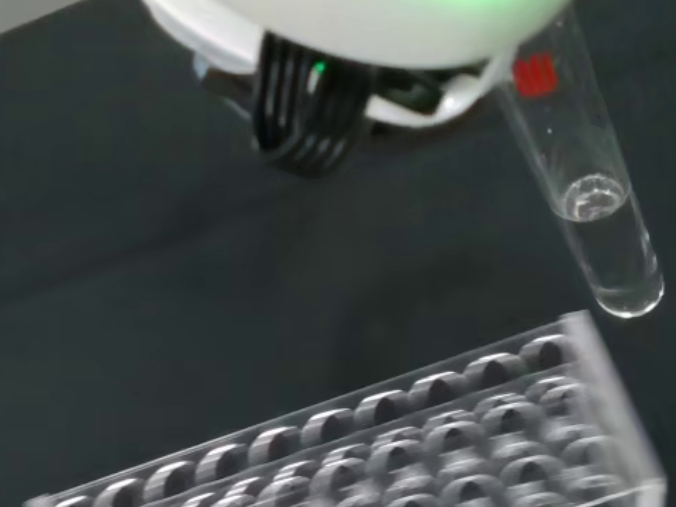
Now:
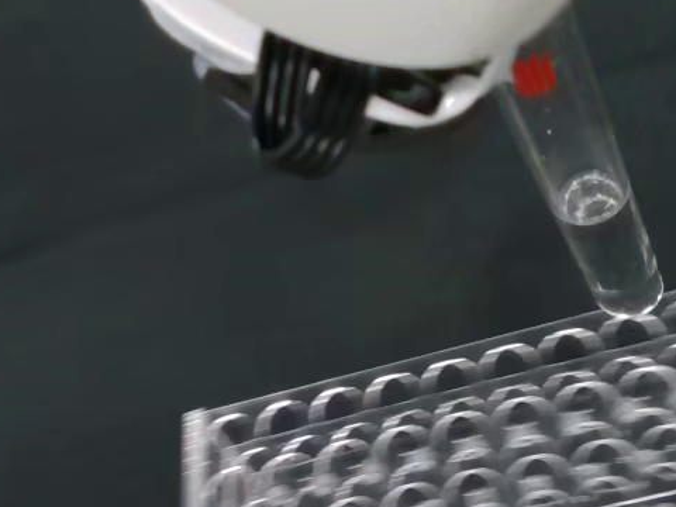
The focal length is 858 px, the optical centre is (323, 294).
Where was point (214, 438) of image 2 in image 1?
out of view
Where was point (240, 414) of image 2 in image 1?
[82, 497]
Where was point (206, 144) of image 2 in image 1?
[81, 225]
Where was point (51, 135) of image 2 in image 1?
out of view
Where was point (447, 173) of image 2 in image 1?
[304, 243]
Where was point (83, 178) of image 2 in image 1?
out of view
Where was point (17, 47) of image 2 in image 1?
out of view
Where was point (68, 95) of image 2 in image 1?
out of view
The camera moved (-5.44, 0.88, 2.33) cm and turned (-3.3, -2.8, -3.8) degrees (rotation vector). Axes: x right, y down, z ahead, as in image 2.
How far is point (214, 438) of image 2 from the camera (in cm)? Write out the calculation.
Same point in image 1: out of view, so can't triangulate
Depth by eye ≈ 36.5 cm
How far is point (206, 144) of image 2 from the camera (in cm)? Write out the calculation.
Same point in image 1: (81, 225)
Lens distortion: small
Without the rotation = (81, 225) rotated by (3.3, 2.8, 3.8) degrees = (131, 162)
Shift in x = 131 − 206 = -75 px
Pixels from centre = 131 − 323 = -192 px
Depth = (focal length × move right − pixels from centre × move ahead) ÷ shift = (858 × (-5.44) − (-192) × 2.33) ÷ (-75) = (-4667.52 − (-447.36)) ÷ (-75) = -4220.16 ÷ (-75) = 56.3 cm
